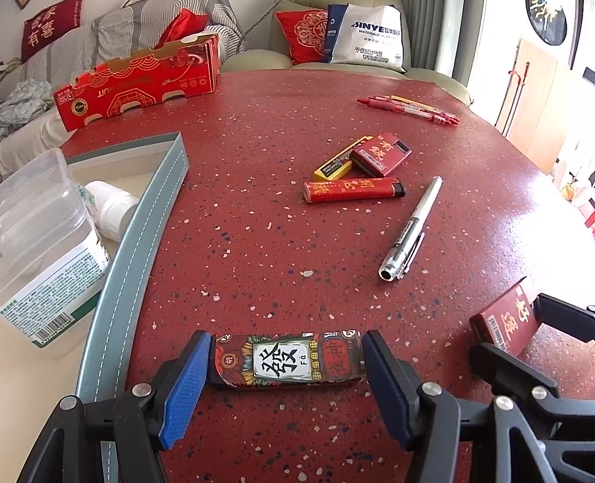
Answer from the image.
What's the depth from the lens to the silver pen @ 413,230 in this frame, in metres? about 0.160 metres
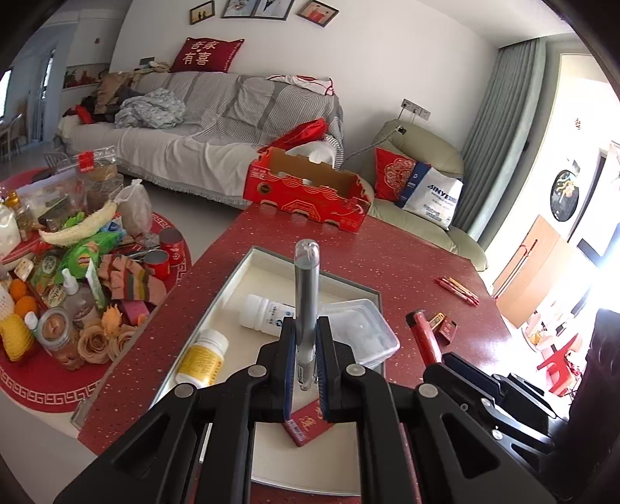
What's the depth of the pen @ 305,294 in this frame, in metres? about 0.097 metres
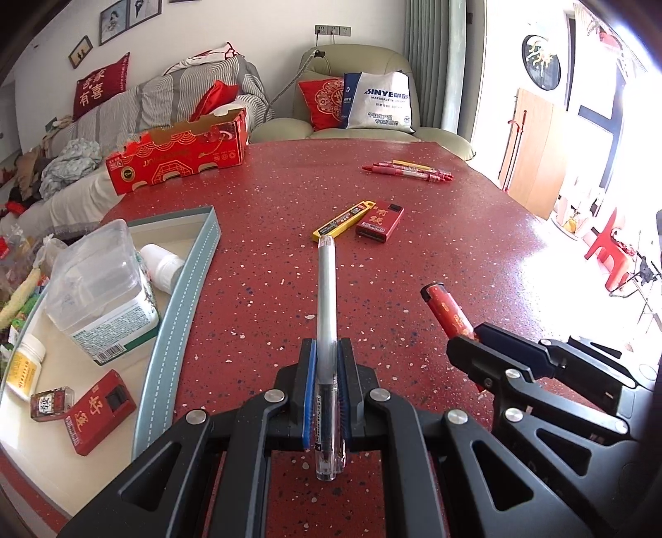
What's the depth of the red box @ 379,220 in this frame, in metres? about 0.258 metres
